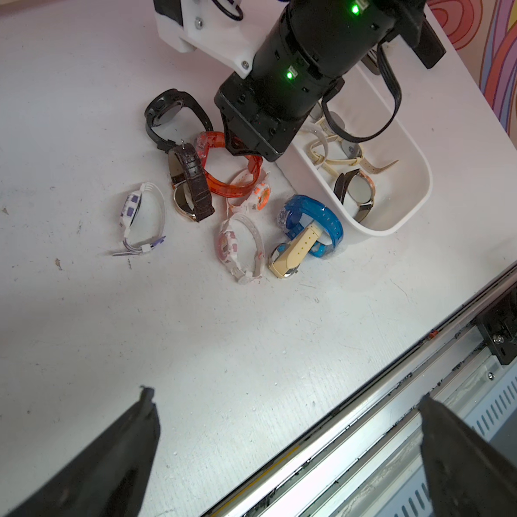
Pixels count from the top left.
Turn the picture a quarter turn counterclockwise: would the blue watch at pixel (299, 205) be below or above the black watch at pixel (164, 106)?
above
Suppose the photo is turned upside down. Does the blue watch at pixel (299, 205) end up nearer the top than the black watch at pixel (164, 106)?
yes
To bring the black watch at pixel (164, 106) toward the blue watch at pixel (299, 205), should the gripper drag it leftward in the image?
no
